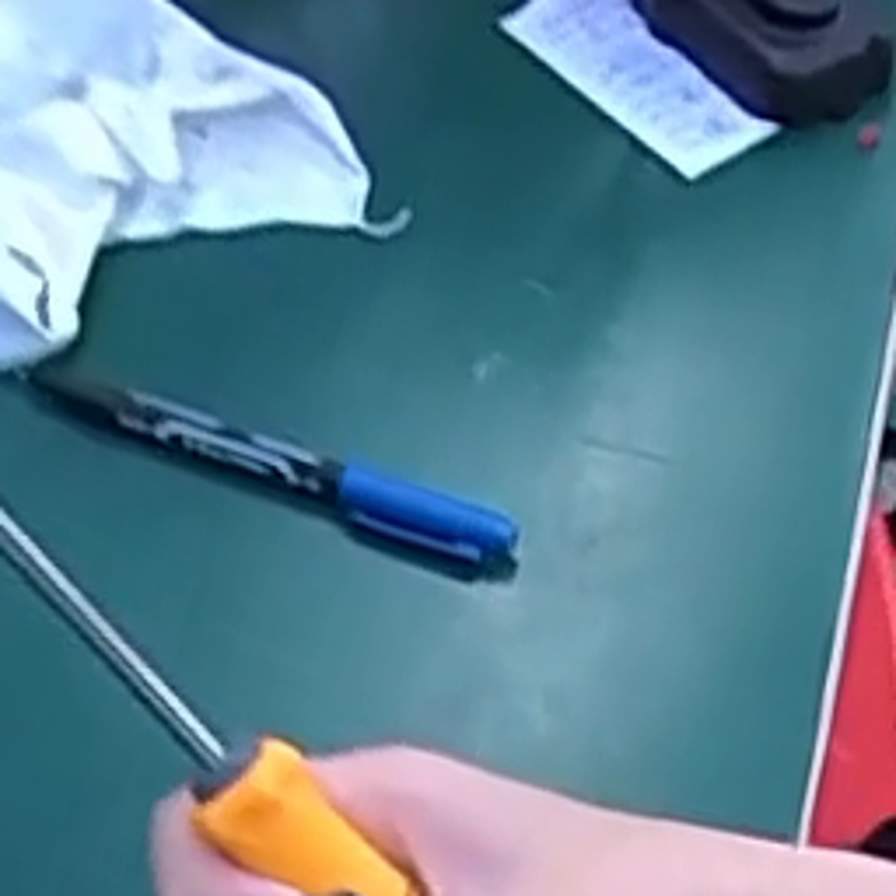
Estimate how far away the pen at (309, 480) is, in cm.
52.0
